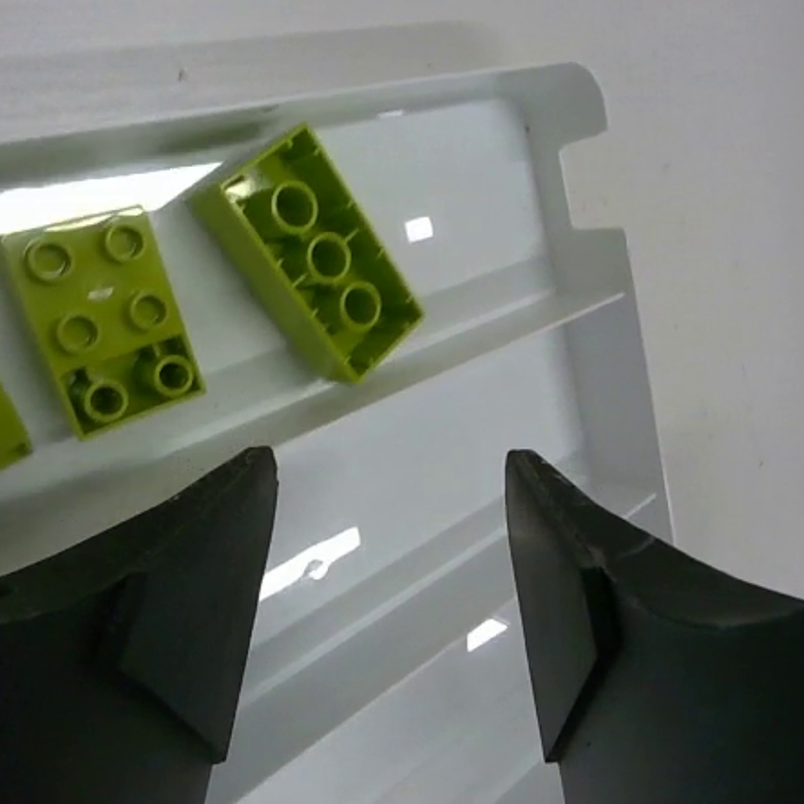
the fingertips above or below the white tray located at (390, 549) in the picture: above
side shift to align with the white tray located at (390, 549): 0.6 cm left
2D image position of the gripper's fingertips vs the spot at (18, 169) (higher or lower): lower
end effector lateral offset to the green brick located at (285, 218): 3.1 cm left
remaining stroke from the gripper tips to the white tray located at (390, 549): 2.5 cm
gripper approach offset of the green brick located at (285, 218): 7.0 cm
